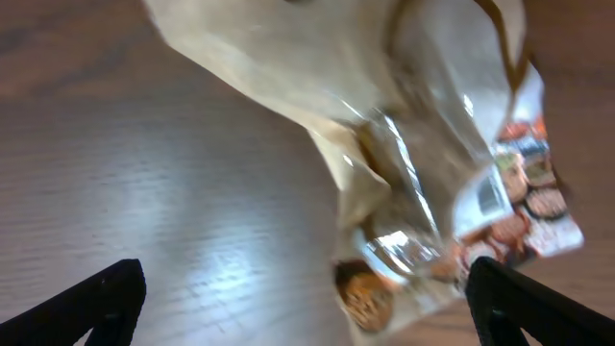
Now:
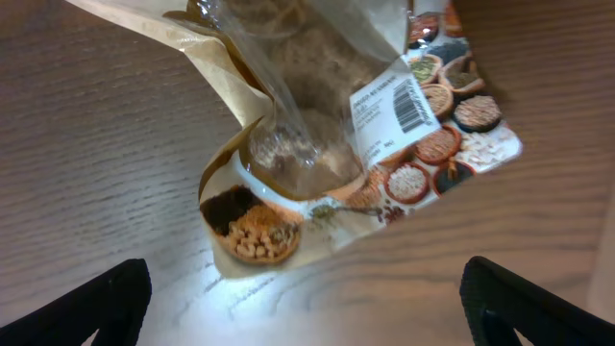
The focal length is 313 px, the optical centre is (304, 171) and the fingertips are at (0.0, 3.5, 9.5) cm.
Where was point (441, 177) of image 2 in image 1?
[509, 254]
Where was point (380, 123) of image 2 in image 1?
[463, 205]
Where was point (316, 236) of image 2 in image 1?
[407, 301]
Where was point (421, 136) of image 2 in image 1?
[496, 218]
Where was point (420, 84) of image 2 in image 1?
[501, 175]
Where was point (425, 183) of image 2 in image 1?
[495, 258]
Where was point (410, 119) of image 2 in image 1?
[489, 203]
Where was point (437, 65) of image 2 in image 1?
[519, 160]
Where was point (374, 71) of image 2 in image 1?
[474, 169]
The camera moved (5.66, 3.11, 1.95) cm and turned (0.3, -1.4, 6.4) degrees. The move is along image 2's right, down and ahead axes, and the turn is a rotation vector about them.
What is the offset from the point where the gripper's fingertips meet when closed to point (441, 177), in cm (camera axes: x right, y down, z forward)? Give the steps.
In image 1: (509, 254)
Lens distortion: small
Without the rotation = (509, 254) rotated by (-0.3, 1.4, -6.4) degrees = (529, 233)
Disparity in x = 529 - 441 = 88 px
Pixels from centre = 529 - 304 = 225 px
Depth = (focal length · move right - pixels from centre · move ahead) / disparity = (313 · 5.66 - 225 · 1.95) / 88 = (1771.58 - 438.75) / 88 = 1332.83 / 88 = 15.1 cm
Right of the camera = (x - centre x) · depth / focal length = (441 - 304) · 15.1 / 313 = 6.6 cm
Down from the camera = (y - centre y) · depth / focal length = (177 - 171) · 15.1 / 313 = 0.3 cm
Offset = (right, down, depth) - fingertips = (6.6, 0.3, 15.1) - (0.0, 3.5, 9.5) = (6.6, -3.2, 5.6) cm
If I closed now, would that point be between the fingertips? no
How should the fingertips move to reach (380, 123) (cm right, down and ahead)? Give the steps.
In image 1: (463, 205)
Lens distortion: small
Without the rotation = (463, 205) rotated by (-0.3, 1.4, -6.4) degrees = (476, 188)
Disparity in x = 476 - 380 = 96 px
Pixels from centre = 476 - 304 = 172 px
Depth = (focal length · move right - pixels from centre · move ahead) / disparity = (313 · 5.66 - 172 · 1.95) / 96 = (1771.58 - 335.4) / 96 = 1436.18 / 96 = 15.0 cm
Right of the camera = (x - centre x) · depth / focal length = (380 - 304) · 15.0 / 313 = 3.6 cm
Down from the camera = (y - centre y) · depth / focal length = (123 - 171) · 15.0 / 313 = -2.3 cm
Offset = (right, down, depth) - fingertips = (3.6, -2.3, 15.0) - (0.0, 3.5, 9.5) = (3.6, -5.8, 5.5) cm
If I closed now, would that point be between the fingertips? no
